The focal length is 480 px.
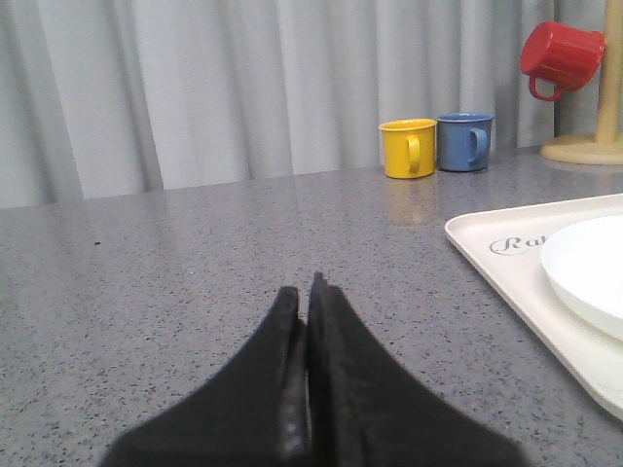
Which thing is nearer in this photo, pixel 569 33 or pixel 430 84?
pixel 569 33

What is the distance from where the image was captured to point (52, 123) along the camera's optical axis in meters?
0.69

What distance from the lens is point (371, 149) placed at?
2.418 feet

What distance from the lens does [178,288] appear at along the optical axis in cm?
39.0

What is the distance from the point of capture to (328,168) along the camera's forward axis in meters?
0.73

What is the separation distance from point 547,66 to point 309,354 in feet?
2.00

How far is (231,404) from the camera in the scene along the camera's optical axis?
68mm

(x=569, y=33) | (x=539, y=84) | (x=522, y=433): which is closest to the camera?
(x=522, y=433)

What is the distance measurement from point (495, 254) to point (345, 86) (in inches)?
15.99

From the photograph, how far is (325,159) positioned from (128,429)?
21.07 inches

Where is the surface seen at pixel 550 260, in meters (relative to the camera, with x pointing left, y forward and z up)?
(-0.165, 0.333, -0.034)

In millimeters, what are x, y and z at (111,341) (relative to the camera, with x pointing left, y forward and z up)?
(135, 324, -88)

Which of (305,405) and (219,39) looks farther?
(219,39)

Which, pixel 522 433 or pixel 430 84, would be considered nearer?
pixel 522 433

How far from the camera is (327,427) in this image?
7.9 centimetres

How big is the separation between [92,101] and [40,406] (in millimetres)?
505

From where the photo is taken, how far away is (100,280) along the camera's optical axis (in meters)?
0.43

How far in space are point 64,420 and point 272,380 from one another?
233mm

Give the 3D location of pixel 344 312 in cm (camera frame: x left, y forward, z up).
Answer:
(-0.7, 10.2, -2.2)

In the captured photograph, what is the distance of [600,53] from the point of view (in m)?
0.58

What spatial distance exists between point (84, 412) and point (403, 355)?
177 millimetres

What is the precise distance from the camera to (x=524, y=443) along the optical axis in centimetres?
20.7

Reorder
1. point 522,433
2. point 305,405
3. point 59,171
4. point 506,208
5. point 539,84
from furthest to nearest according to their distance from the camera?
point 59,171
point 539,84
point 506,208
point 522,433
point 305,405
